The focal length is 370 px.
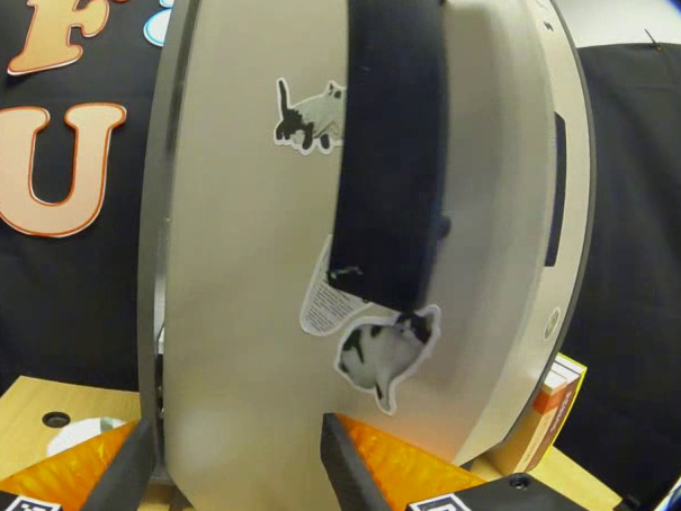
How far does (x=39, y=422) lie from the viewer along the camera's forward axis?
0.418 metres

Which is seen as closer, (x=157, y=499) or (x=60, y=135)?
(x=157, y=499)

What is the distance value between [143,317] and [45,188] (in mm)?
522

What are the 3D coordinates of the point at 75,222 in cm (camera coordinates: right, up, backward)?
(-51.1, 7.9, -56.4)

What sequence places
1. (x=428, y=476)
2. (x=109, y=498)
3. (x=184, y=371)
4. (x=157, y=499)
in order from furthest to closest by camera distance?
(x=157, y=499) > (x=184, y=371) > (x=428, y=476) > (x=109, y=498)

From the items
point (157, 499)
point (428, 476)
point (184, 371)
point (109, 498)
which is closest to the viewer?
point (109, 498)

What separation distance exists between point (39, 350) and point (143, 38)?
0.851m

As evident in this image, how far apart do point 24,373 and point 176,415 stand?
2.289ft

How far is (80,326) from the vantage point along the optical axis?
0.617 metres

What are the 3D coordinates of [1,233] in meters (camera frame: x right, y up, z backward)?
(-0.695, 0.058, -0.503)

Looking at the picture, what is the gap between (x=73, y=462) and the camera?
0.245ft

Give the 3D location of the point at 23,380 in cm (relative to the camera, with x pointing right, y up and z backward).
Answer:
(-67.1, -32.8, -51.4)

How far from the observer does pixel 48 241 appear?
1.808 ft

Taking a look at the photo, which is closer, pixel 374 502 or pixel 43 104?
pixel 374 502

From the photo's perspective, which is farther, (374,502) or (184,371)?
(184,371)

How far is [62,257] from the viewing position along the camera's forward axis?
1.870 feet

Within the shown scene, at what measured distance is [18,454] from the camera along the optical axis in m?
0.316

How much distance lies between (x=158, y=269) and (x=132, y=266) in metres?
0.442

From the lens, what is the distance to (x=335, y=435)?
126mm

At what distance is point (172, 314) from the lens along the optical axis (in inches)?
10.73

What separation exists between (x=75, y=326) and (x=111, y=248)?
0.233m

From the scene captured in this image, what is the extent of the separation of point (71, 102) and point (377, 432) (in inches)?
30.68

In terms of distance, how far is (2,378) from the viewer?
0.561 m
